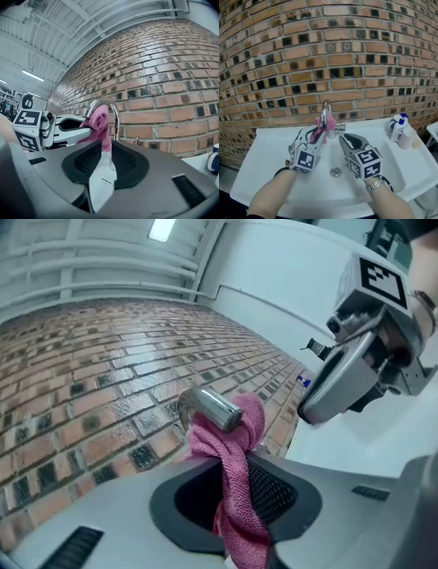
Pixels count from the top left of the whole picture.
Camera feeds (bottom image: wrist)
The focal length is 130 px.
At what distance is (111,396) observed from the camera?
0.902 feet

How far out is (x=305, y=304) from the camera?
93.5cm

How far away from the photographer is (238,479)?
0.298 ft

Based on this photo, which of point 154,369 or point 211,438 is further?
point 154,369

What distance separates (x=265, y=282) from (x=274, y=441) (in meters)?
1.613

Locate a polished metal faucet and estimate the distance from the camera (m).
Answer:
(210, 408), 0.109 m

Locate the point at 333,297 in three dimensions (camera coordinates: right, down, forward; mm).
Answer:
(1034, -899, 739)

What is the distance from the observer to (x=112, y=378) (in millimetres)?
311

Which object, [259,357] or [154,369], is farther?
[259,357]

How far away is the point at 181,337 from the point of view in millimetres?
628

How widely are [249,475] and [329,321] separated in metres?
0.193

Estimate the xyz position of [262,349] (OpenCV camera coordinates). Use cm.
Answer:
(34.5, -36.0, 96.3)

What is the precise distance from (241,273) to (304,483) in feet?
6.348

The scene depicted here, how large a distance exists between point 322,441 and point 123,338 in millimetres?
812

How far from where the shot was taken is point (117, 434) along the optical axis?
22.5 cm

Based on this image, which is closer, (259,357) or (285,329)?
(259,357)

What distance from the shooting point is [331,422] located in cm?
30.7

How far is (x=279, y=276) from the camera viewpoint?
3.183 ft
